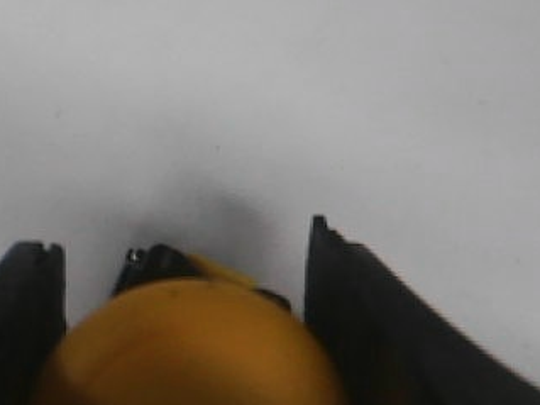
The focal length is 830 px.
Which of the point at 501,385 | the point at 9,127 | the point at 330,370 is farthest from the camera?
the point at 9,127

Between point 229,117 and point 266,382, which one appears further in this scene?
point 229,117

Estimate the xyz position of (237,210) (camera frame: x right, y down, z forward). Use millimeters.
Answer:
(-7, 2, 176)

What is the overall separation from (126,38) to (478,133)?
0.257 ft

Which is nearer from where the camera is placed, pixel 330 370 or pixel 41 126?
pixel 330 370

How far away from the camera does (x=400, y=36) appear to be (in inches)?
7.19

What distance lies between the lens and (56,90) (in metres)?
0.171

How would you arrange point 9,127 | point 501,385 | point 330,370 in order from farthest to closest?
point 9,127 > point 330,370 > point 501,385

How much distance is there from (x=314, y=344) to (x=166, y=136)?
0.077 metres

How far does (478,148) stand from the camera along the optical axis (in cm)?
18.4

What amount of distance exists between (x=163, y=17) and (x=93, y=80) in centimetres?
2.0

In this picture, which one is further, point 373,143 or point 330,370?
point 373,143

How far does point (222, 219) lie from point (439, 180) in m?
0.047

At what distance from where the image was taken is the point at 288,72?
0.179 m

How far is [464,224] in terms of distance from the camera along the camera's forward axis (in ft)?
0.599

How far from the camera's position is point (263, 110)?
0.178 m

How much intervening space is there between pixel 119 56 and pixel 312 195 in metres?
0.051

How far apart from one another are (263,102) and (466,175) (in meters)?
0.046

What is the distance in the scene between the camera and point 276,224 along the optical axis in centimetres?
17.7

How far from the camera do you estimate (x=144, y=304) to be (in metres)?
0.103

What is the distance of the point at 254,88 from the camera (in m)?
0.177

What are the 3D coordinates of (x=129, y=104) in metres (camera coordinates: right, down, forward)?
(-0.030, -0.021, 0.173)

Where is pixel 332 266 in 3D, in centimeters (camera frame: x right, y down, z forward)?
(0.9, 0.9, 12.2)
